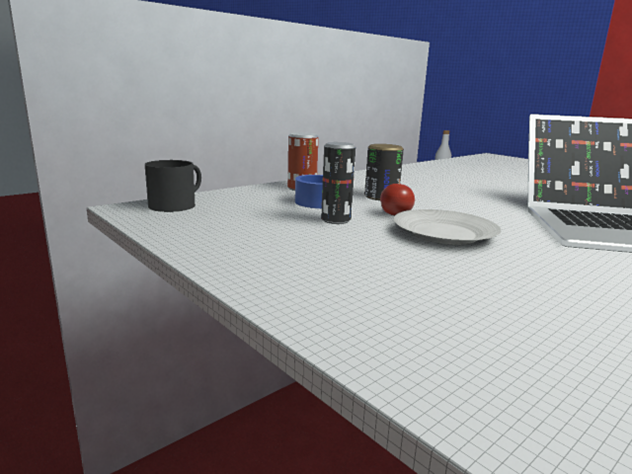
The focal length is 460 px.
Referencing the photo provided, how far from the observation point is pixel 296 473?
4.610 feet

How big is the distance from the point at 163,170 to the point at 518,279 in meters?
0.589

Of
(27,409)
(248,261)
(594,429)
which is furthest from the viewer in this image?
(27,409)

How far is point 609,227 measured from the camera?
780 millimetres

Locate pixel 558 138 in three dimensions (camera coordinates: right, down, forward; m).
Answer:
(0.496, -0.201, 0.935)

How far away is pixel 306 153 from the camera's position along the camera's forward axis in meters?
0.980

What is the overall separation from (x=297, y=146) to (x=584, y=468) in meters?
0.792

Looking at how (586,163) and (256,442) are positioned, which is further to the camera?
(256,442)

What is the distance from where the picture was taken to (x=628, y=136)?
36.11 inches

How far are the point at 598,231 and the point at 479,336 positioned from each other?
1.484 ft

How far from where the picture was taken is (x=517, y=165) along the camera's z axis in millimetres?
1477

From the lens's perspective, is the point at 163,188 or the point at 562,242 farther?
the point at 163,188

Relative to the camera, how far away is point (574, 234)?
0.738 metres

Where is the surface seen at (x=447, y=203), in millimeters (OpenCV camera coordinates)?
(274, -69, 952)

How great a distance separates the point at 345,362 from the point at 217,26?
111.8cm

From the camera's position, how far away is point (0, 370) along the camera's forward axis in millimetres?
1833

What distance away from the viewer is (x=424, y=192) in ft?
3.447
